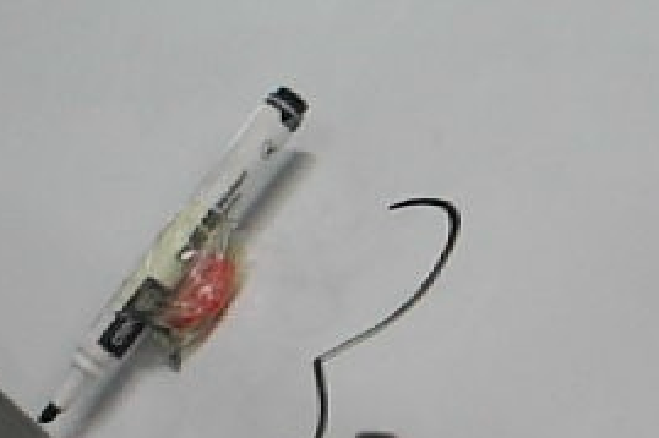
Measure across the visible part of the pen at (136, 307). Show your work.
Actual size ≈ 13.8 cm
Edges: (49, 422), (299, 96)
Size in pixels = √((299 − 49)² + (422 − 96)²) = 411 px
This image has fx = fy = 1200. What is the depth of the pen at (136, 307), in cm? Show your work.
Depth = focal length × actual size ÷ size in pixels = 1200 × 13.8 ÷ 411 = 40.3 cm
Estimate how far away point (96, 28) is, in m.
0.572
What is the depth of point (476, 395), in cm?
33.6
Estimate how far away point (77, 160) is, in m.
0.517
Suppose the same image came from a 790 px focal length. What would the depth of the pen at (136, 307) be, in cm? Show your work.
Depth = focal length × actual size ÷ size in pixels = 790 × 13.8 ÷ 411 = 26.5 cm
